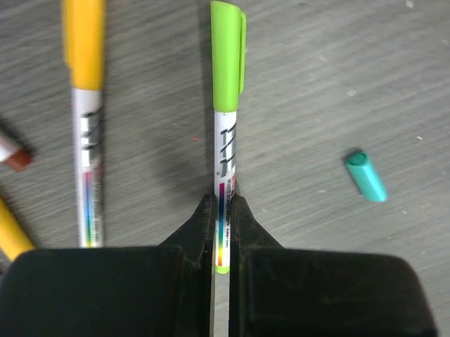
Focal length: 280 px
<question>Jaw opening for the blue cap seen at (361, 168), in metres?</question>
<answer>0.012 metres</answer>
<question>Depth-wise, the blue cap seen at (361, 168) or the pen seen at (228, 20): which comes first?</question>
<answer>the pen</answer>
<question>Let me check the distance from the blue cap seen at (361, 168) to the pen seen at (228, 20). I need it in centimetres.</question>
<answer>10.0 centimetres</answer>
